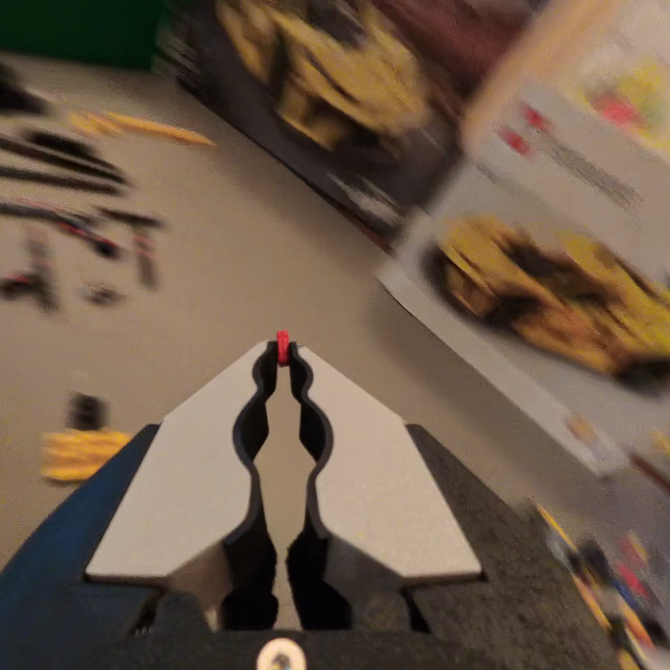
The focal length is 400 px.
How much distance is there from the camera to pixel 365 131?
48.1 cm

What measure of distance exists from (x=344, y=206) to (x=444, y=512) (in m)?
0.487

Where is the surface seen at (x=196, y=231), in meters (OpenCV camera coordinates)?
(-0.127, -0.089, 0.358)

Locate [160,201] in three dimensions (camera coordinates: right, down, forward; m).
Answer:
(-0.162, -0.118, 0.366)

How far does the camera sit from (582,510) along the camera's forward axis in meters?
0.327

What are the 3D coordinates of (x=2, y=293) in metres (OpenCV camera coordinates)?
(-0.203, -0.024, 0.226)

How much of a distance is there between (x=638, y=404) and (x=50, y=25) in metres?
0.677

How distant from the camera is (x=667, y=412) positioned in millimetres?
342

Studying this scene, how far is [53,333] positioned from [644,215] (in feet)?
1.313

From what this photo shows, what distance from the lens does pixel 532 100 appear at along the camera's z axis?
1.110 ft

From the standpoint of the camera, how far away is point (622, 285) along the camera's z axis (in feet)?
1.105

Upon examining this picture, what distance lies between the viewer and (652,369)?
341mm

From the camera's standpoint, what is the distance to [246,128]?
54.3cm

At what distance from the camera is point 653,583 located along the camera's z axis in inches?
11.94

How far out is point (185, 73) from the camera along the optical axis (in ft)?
1.819

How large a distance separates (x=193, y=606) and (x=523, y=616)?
1.90 inches

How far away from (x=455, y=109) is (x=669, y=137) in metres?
0.172
